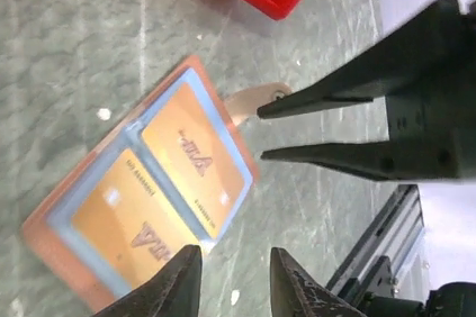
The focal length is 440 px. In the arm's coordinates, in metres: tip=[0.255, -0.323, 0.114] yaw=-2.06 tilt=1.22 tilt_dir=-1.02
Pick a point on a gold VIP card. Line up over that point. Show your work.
Gold VIP card: at (125, 218)
Spot straight below the gripper: (81, 250)
Error right in the picture ≈ 0.025 m
Error up in the picture ≈ 0.015 m
Picture right, in the arm's axes = (cos(yaw), sin(yaw)) = (cos(-2.06), sin(-2.06)) = (-0.470, -0.883)
Picture up, in the arm's axes = (-sin(yaw), cos(yaw)) = (0.883, -0.470)
Move = error right × picture right + error up × picture up = 0.025 × (-0.470, -0.883) + 0.015 × (0.883, -0.470) = (0.001, -0.029) m
Target = tip + move = (0.255, -0.323) + (0.001, -0.029) = (0.256, -0.352) m
Distance to move = √(0.001² + (-0.029)²) = 0.029 m
Lined up to begin with (within 0.02 m)? 0.029 ≥ 0.02, so no
